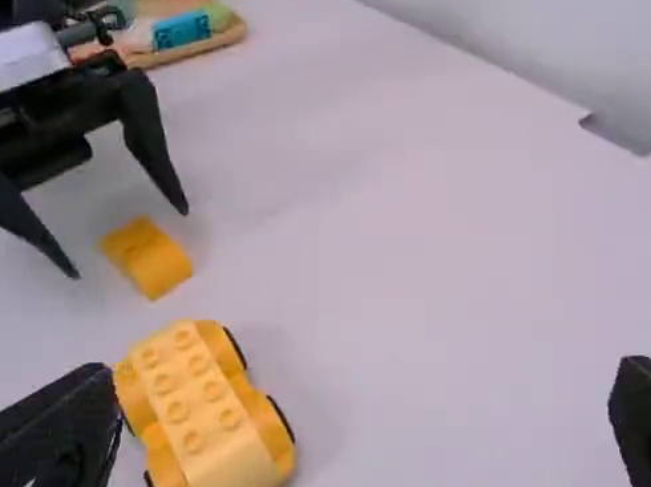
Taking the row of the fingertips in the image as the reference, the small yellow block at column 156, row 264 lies above it.
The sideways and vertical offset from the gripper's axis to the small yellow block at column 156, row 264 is 13 centimeters left and 10 centimeters down.
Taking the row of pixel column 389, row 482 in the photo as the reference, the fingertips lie above it.
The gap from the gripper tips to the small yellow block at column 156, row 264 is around 25 centimeters.
